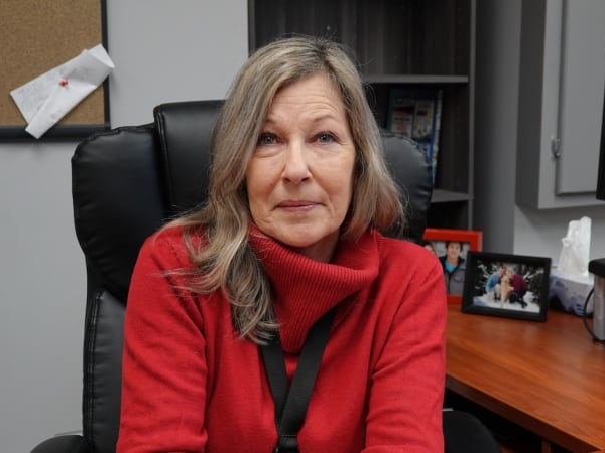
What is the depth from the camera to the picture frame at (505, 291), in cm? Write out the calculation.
Opposite edges: (464, 282), (549, 289)
True size parallel to the image plane ≈ 19.8 cm
Size in the image = sqrt((549 - 464)^2 + (289 - 282)^2) = 85 px
Focal length ≈ 880 px
Depth = focal length * true size / size in the image = 880 * 19.8 / 85 = 205.0 cm
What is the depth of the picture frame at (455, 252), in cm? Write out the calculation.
Opposite edges: (453, 228), (454, 304)
True size parallel to the image plane ≈ 18.9 cm
Size in the image = sqrt((454 - 453)^2 + (304 - 228)^2) = 76 px
Depth = focal length * true size / size in the image = 880 * 18.9 / 76 = 218.8 cm
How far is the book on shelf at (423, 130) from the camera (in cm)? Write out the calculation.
Opposite edges: (440, 90), (432, 183)
True size parallel to the image plane ≈ 30.6 cm
Size in the image = sqrt((440 - 432)^2 + (183 - 90)^2) = 93 px
Depth = focal length * true size / size in the image = 880 * 30.6 / 93 = 289.5 cm
